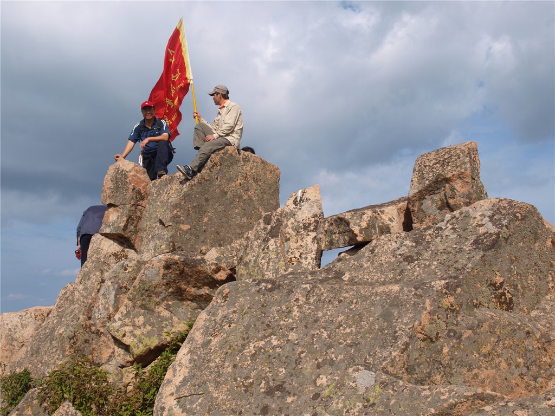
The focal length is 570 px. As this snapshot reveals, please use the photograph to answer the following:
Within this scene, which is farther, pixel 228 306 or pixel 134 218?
pixel 134 218

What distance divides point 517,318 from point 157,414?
3.75 meters

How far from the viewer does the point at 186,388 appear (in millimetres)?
5859

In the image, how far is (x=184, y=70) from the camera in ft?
45.2

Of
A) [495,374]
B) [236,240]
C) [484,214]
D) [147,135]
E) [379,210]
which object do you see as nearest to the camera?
[495,374]

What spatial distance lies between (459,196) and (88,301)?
6.88m

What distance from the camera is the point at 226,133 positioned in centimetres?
1105

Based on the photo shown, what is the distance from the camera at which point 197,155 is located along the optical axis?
10578 millimetres

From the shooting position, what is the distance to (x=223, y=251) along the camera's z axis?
1013 cm

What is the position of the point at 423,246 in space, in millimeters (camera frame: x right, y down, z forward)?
(1694, 451, 6582)

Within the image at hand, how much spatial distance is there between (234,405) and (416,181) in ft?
13.8

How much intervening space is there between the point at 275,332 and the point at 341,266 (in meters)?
1.44

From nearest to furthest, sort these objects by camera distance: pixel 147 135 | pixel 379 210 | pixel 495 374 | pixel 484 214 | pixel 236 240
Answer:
pixel 495 374
pixel 484 214
pixel 379 210
pixel 236 240
pixel 147 135

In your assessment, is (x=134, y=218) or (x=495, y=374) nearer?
(x=495, y=374)

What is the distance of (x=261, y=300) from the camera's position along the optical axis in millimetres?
6363

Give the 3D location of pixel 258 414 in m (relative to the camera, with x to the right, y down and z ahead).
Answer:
(-0.18, 1.95, 5.35)

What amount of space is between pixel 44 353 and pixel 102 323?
1941 mm

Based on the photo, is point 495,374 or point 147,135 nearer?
point 495,374

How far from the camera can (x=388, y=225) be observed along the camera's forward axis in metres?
7.75

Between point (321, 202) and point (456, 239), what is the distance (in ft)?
9.68

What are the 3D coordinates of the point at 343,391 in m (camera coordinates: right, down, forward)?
(0.61, 1.68, 5.17)

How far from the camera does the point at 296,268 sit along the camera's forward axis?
27.6ft

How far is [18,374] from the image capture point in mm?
10320
